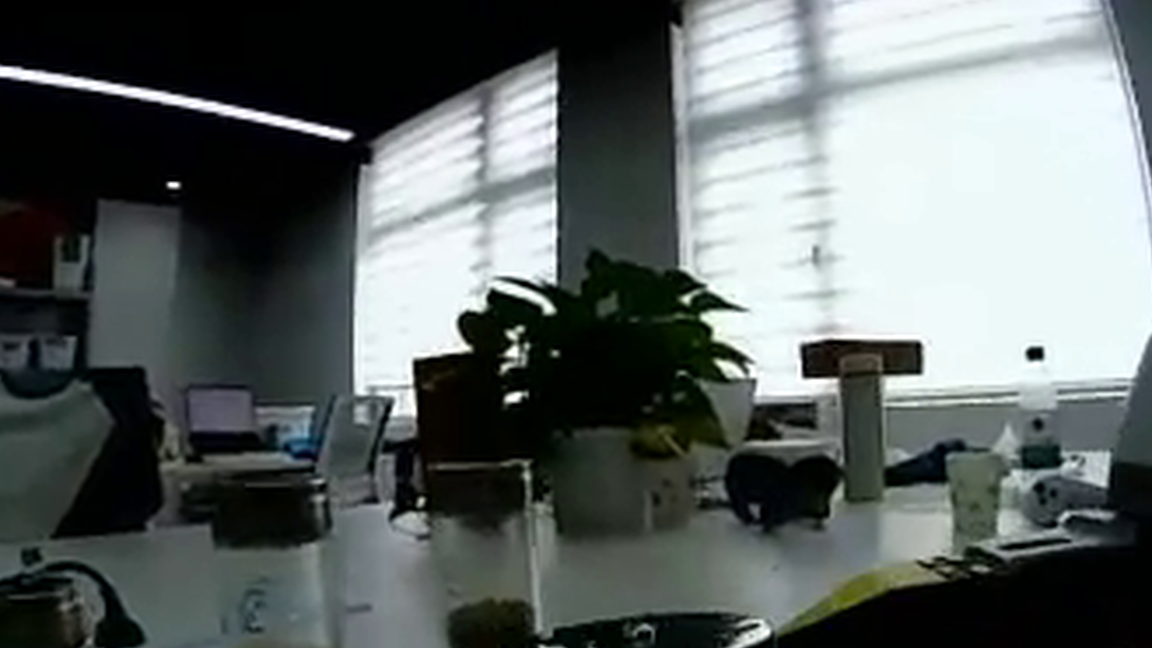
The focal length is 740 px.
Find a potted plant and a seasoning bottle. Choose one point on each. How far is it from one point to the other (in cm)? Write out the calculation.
Potted plant: at (604, 362), depth ~ 95.2 cm
Seasoning bottle: at (477, 502), depth ~ 34.6 cm
Gap across the image ~ 10.0 cm
Depth gap = 95.2 - 34.6 = 60.6 cm
Total distance = sqrt(gap across the image**2 + depth gap**2) = sqrt(10.0**2 + 60.6**2) = 61.4 cm
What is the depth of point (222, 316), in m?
4.583
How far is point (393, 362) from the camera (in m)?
3.881
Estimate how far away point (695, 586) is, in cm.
59.4
